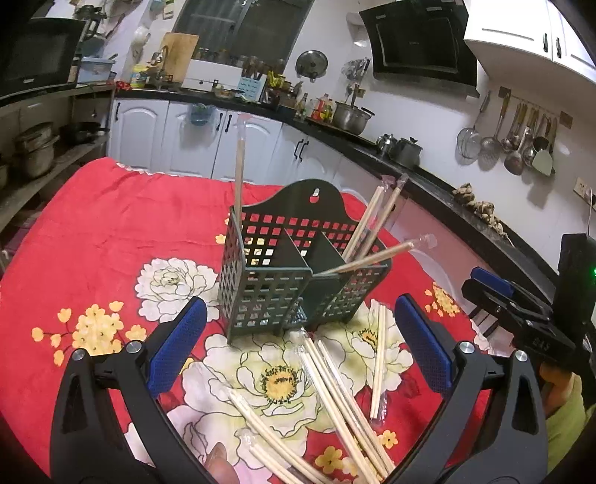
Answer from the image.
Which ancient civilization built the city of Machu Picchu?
The Inca built Machu Picchu.

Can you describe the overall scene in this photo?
A kitchen is seen through a wide-angle lens, with white cabinets and a dark countertop running around the walls. In front is a table with a red floral cloth, holding a dark basket and several wrapped, pale sticks that look like chopsticks. Black gripper jaws with blue pads reach in from the bottom and right.

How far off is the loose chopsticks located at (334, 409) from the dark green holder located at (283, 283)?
about 0.141 m

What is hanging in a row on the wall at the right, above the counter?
Cooking utensils

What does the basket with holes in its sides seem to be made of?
Plastic

